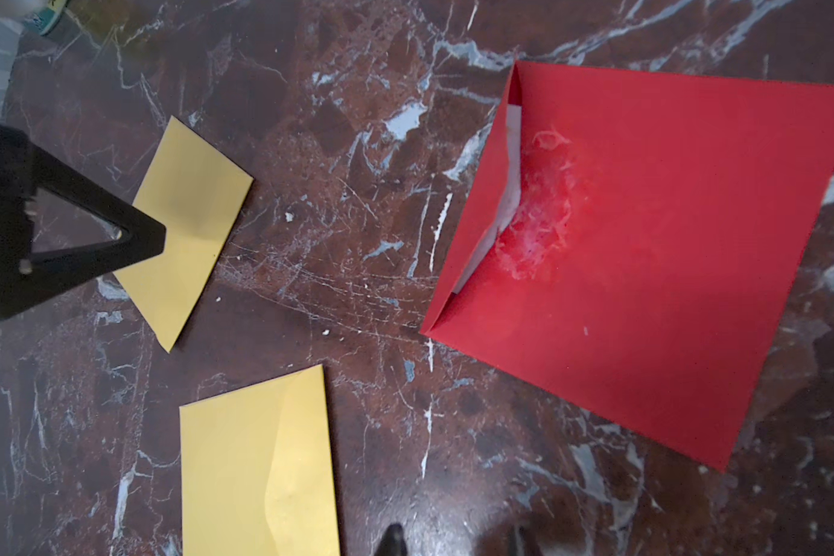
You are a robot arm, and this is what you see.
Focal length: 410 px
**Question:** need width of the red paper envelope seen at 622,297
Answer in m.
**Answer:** 0.110 m

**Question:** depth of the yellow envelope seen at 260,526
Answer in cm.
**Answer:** 19.3 cm

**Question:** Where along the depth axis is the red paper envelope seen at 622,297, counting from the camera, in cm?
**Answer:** 13.6 cm

